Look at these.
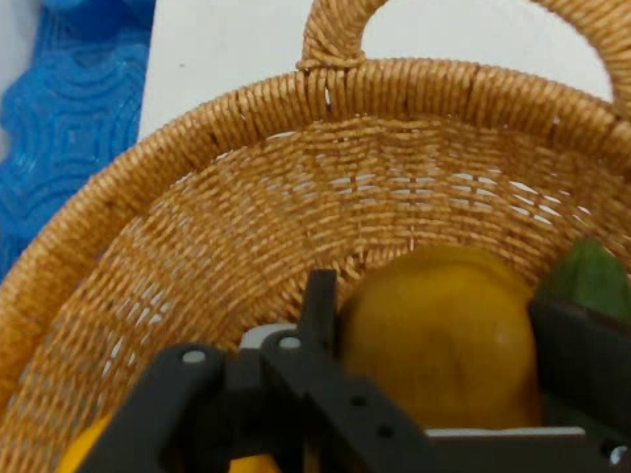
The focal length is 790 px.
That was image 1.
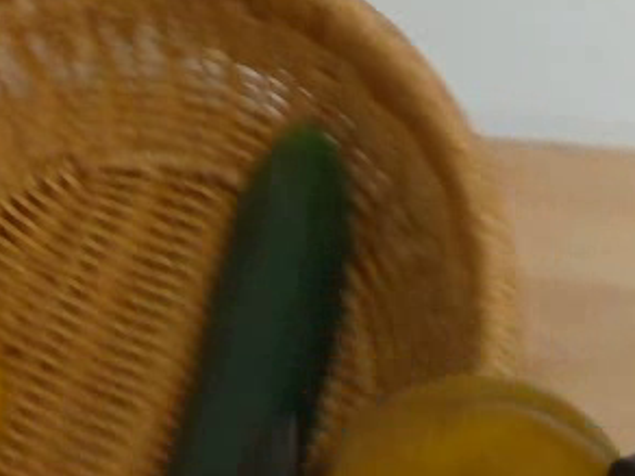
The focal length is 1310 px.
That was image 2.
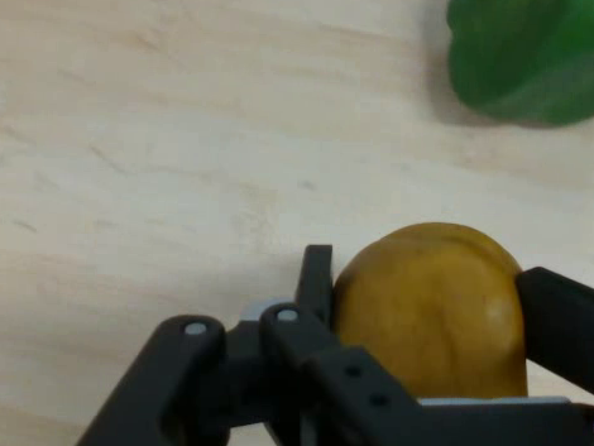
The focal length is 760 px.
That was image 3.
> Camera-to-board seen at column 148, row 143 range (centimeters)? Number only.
28.2
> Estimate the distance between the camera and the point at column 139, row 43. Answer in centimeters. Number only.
29.0
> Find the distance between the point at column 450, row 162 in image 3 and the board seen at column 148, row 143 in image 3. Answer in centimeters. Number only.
11.2
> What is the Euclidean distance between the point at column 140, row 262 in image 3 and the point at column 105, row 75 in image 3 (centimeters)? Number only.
7.3
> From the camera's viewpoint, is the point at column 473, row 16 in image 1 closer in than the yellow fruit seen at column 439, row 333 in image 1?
No
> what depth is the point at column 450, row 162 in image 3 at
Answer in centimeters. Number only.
28.3
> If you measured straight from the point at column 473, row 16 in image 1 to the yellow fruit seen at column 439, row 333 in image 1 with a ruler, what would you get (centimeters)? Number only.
22.9
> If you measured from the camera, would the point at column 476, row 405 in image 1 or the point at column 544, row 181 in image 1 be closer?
point at column 476, row 405 in image 1
